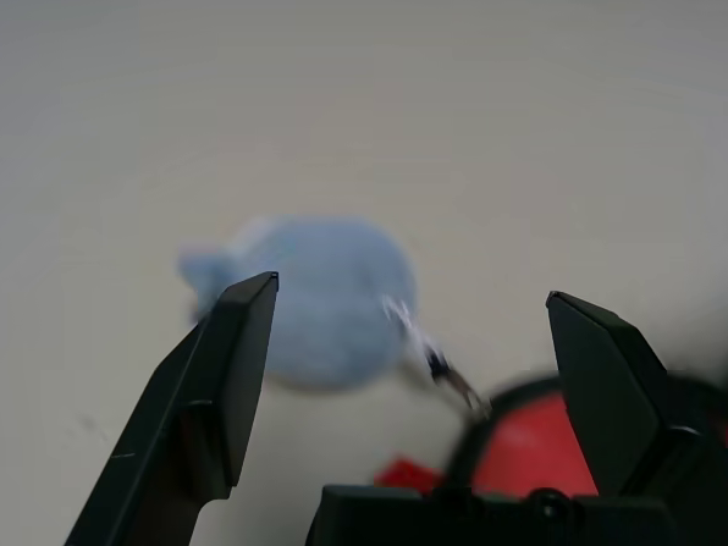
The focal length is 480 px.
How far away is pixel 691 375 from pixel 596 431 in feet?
0.579

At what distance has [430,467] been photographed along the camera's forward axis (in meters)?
0.208

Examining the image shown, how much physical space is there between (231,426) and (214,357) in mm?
13

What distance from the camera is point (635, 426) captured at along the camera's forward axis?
0.084 meters

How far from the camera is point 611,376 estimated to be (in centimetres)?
9.4

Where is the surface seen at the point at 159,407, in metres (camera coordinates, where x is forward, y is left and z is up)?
(0.077, 0.033, -0.021)

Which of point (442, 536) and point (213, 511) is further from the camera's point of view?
point (213, 511)

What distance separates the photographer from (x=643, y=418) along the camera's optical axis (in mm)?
82

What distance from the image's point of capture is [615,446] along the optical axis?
0.296 ft

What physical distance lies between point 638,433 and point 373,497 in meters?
0.052

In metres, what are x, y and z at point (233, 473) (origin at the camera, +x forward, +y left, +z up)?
(0.089, 0.024, -0.037)

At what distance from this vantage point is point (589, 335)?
10.4 centimetres

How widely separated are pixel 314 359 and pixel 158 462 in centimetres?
17.8

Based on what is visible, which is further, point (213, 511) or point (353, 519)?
point (213, 511)

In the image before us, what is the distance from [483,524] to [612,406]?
0.161 feet

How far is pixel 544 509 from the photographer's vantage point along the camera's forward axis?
60mm

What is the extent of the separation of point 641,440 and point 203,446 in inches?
2.94

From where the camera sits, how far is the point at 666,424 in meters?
0.076

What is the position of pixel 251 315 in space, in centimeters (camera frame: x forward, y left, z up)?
(10.1, 2.3, -0.9)

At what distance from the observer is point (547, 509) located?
6.0 cm
